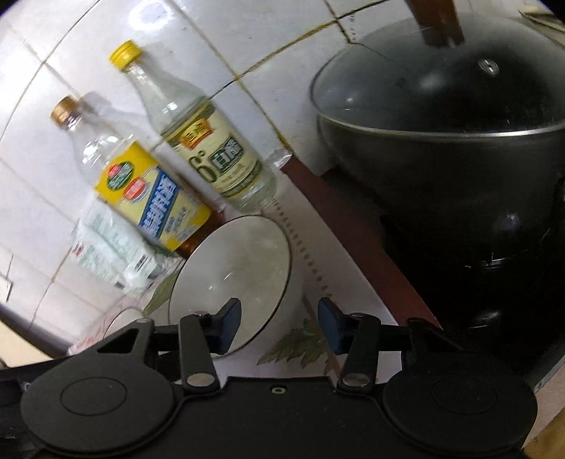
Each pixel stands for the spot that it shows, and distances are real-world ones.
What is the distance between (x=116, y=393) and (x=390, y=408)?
61 millimetres

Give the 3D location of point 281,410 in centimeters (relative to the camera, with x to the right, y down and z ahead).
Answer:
(0.1, 3.6, 4.9)

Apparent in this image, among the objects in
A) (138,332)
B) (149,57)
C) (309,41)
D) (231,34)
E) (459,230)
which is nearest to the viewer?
(138,332)

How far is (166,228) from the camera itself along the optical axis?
0.29 metres

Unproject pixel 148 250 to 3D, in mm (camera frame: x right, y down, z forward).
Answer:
(-178, 7, 334)

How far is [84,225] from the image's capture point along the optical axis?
0.967 ft

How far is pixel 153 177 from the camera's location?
25.4cm

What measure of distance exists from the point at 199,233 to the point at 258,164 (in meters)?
0.11

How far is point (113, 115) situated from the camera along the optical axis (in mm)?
232

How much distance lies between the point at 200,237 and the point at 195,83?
7.32 inches

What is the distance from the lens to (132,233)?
32.2 centimetres

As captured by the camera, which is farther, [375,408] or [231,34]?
[231,34]

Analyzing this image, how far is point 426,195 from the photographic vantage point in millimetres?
142

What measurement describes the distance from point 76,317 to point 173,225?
0.37 m

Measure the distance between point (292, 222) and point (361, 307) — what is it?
12.2cm

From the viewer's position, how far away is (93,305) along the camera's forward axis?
0.41 m

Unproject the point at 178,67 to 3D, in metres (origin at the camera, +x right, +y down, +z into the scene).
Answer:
(-0.112, -0.200, 0.232)

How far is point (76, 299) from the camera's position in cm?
39.4

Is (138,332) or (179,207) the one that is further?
(179,207)

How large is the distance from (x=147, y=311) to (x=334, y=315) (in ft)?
1.05

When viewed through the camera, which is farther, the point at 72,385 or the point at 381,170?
the point at 381,170

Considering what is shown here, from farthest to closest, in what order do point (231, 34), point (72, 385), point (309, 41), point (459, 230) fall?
point (309, 41) → point (231, 34) → point (459, 230) → point (72, 385)

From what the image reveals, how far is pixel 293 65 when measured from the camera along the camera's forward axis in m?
0.27
